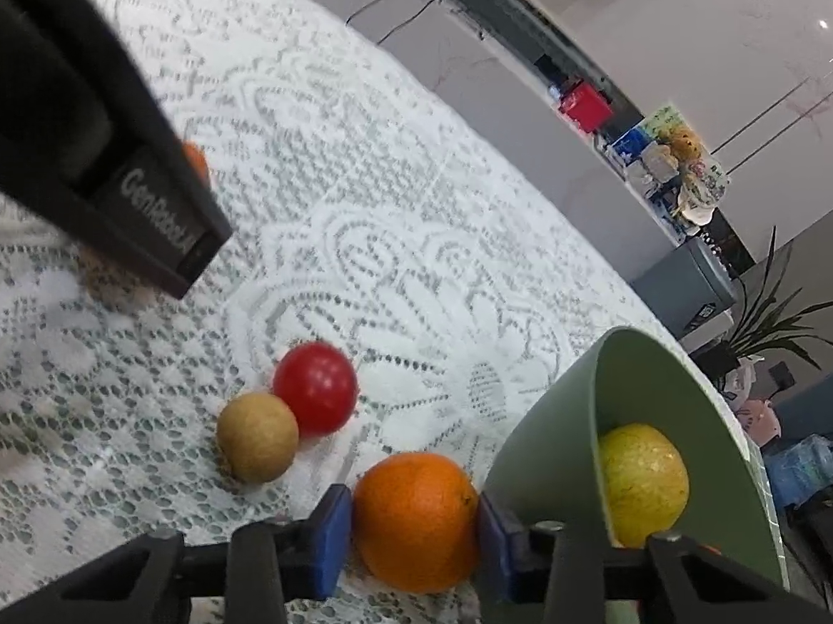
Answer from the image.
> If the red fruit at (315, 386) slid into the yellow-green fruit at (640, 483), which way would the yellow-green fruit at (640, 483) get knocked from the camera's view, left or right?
right
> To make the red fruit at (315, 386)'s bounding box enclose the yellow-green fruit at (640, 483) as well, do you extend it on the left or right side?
right
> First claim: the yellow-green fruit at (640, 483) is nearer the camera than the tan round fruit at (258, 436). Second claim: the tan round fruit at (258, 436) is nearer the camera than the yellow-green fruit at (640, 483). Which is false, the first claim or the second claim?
the first claim
